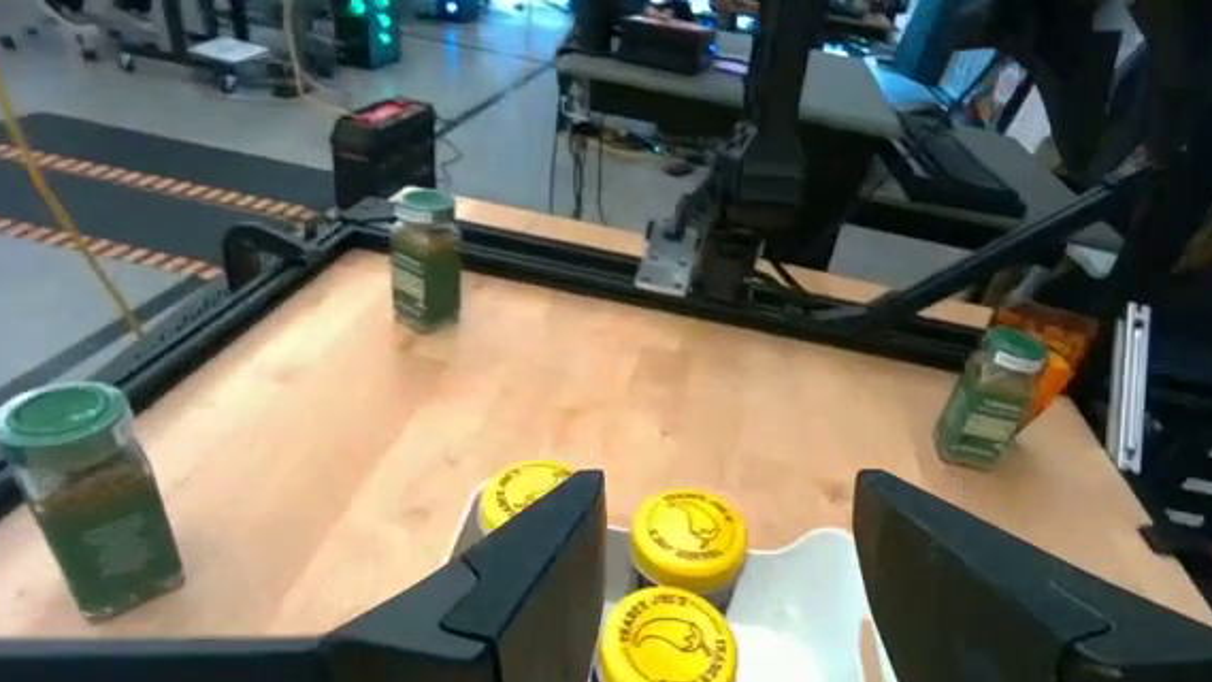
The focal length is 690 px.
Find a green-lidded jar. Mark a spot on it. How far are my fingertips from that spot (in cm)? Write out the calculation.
Where the fingertips would meet: at (728, 511), depth ≈ 11.0 cm
Green-lidded jar: at (64, 435), depth ≈ 27.5 cm
Ahead = object depth - fingertip depth = 27.5 - 11.0 = 16.5 cm
Right of the fingertips ≈ -25.2 cm
Down from the fingertips ≈ -0.1 cm
Total distance = sqrt(ahead^2 + right^2 + down^2) = sqrt(16.5^2 + (-25.2)^2 + (-0.1)^2) = 30.1 cm
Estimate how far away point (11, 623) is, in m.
0.314
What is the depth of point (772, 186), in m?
0.588
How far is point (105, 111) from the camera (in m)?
3.011
